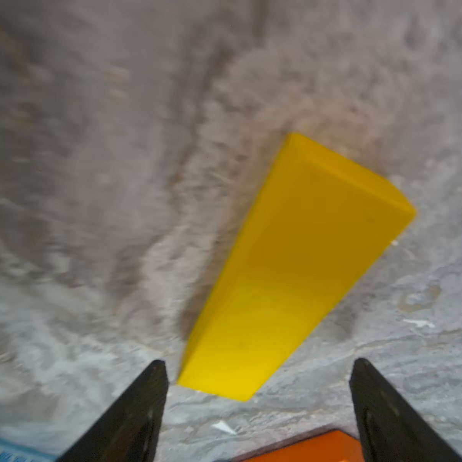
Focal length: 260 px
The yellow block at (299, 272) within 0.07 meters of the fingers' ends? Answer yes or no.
yes
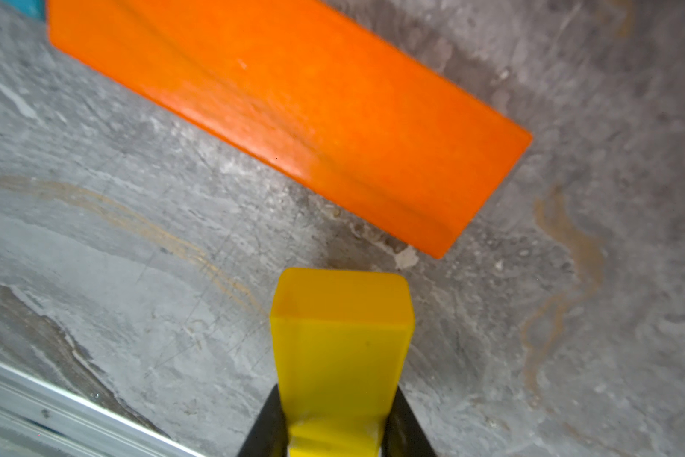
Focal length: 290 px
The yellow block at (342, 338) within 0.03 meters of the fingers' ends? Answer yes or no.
no
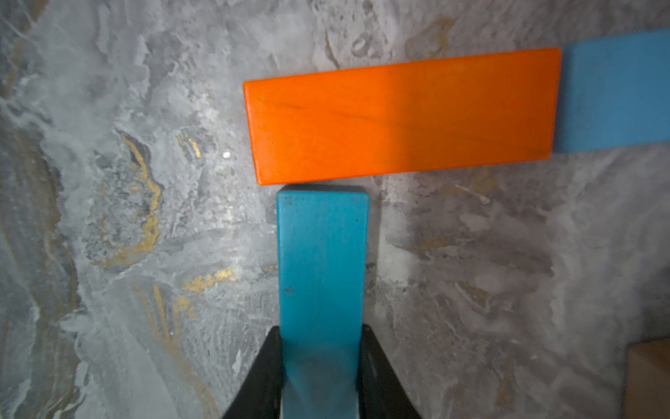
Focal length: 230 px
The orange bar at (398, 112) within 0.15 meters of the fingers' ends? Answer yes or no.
yes
